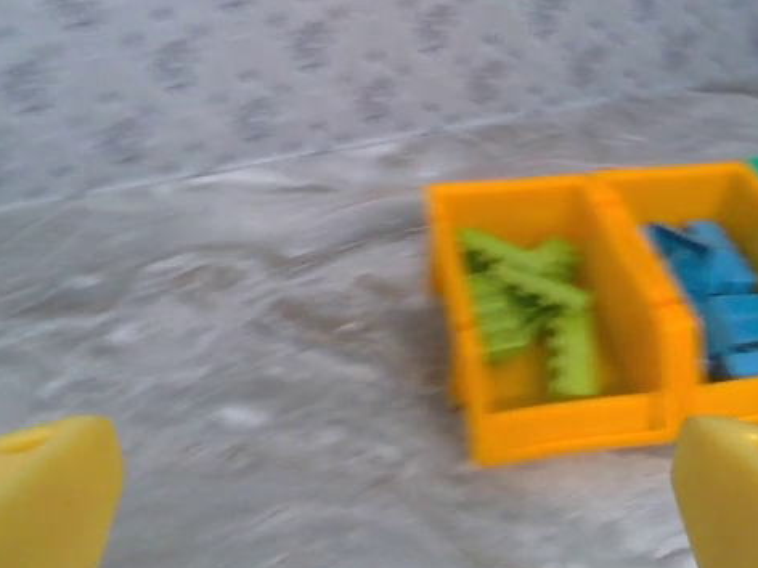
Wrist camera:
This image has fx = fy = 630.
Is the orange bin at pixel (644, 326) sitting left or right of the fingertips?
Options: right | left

right

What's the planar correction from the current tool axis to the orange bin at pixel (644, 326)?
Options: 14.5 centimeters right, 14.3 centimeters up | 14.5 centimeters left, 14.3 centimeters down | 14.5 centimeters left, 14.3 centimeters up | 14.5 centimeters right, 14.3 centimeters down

14.5 centimeters right, 14.3 centimeters down

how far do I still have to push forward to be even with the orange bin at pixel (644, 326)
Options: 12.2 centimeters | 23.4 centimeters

23.4 centimeters

